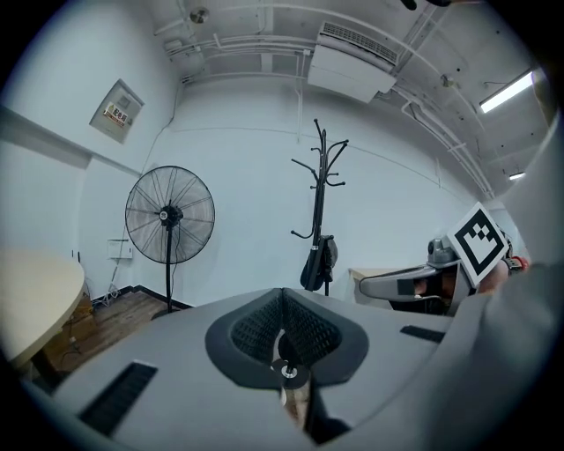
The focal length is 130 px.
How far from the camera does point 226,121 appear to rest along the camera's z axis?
1525mm

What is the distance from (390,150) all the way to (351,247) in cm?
184.5

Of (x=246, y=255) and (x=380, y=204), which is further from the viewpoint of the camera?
(x=380, y=204)

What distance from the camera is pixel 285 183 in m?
1.526

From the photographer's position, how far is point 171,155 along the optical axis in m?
1.417

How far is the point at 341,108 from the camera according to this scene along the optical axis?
1704 millimetres

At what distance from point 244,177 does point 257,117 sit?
3.082 feet

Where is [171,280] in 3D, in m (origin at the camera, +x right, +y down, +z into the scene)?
(-1.392, 0.728, 1.289)

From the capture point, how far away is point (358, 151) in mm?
1682

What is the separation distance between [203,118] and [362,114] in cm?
257.2

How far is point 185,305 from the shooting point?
1.271 meters

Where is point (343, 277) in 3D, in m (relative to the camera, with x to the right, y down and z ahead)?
(0.730, 0.685, 1.511)

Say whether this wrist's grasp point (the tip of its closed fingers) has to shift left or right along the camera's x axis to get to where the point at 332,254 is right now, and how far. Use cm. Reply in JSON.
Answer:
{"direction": "right", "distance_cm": 30.6}

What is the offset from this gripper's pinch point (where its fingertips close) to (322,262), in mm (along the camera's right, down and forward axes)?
(230, 195, 677)

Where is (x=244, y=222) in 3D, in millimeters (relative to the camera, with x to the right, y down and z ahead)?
(-435, 7, 1437)

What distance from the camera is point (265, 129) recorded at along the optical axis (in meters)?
1.565

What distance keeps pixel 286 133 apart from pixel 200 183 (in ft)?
4.158

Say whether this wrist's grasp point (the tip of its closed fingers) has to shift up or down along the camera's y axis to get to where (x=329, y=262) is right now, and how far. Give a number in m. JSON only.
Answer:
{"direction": "down", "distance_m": 0.201}

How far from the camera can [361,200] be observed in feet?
5.316

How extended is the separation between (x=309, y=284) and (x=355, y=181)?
4.954 feet

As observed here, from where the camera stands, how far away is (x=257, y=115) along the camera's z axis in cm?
156.9

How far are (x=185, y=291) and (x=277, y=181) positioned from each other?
5.689ft

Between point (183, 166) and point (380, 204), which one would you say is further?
point (380, 204)

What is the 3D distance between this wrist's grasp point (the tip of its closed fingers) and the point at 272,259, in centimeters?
137.2
